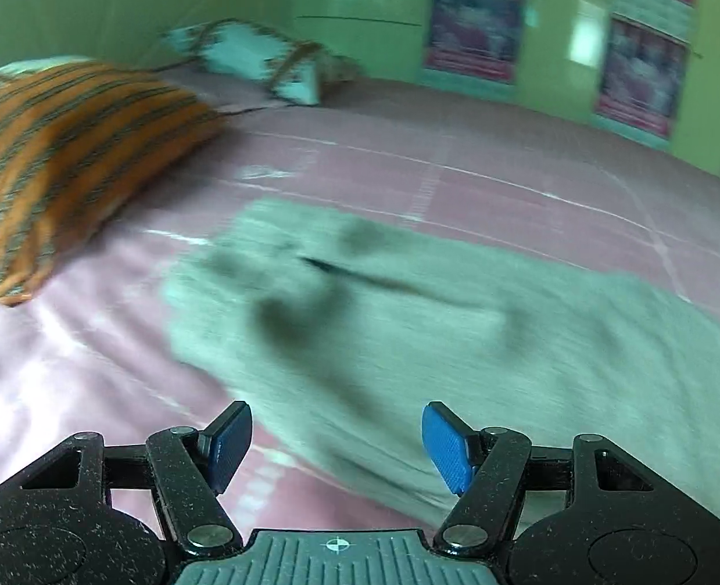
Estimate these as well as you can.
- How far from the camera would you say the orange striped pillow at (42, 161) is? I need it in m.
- around 0.264 meters
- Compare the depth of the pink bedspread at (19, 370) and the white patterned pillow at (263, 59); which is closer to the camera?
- the pink bedspread
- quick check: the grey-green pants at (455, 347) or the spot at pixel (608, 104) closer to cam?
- the grey-green pants at (455, 347)
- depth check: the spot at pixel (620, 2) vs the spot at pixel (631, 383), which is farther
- the spot at pixel (620, 2)
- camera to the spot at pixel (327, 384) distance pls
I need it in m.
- around 0.193 meters
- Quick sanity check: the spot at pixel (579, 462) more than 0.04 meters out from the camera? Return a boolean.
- true
